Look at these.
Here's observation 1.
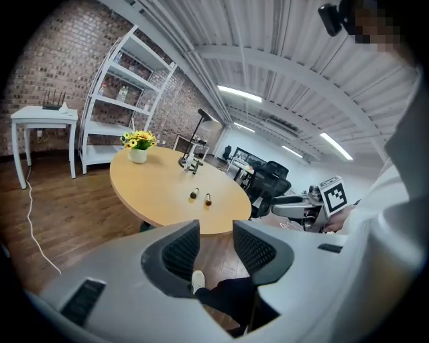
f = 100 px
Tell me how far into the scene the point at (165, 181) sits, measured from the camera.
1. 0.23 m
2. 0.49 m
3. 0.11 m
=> 2
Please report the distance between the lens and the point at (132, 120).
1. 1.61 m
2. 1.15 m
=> 1
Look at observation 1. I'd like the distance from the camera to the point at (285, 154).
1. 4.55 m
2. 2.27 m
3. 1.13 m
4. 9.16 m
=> 1
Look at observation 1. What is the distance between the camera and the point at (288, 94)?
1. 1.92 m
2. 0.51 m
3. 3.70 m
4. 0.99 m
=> 1
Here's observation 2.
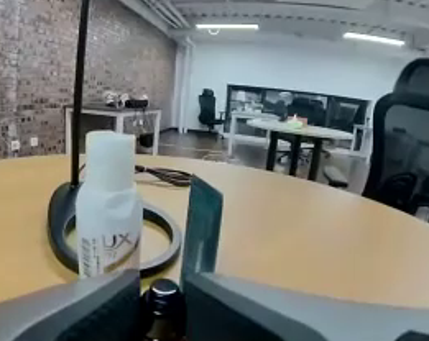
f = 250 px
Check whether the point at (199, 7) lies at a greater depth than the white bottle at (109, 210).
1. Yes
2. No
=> 1
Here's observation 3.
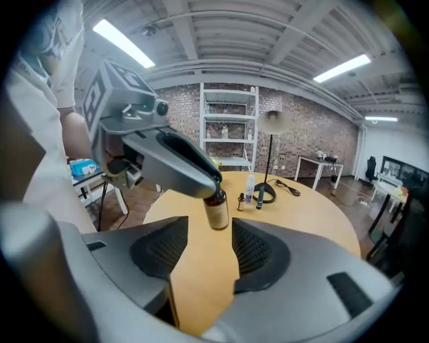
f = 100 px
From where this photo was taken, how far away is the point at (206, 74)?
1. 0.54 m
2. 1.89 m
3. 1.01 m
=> 2
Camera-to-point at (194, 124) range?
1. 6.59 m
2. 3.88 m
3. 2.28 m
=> 3
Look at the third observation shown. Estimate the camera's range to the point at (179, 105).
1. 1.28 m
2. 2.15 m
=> 2
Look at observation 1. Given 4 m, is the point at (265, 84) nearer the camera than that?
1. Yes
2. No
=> 1
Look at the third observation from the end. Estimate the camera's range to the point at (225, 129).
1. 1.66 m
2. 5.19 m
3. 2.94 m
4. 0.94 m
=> 2
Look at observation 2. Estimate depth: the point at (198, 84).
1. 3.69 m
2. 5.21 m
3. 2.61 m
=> 2
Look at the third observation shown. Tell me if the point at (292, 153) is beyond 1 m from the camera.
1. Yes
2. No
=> 1
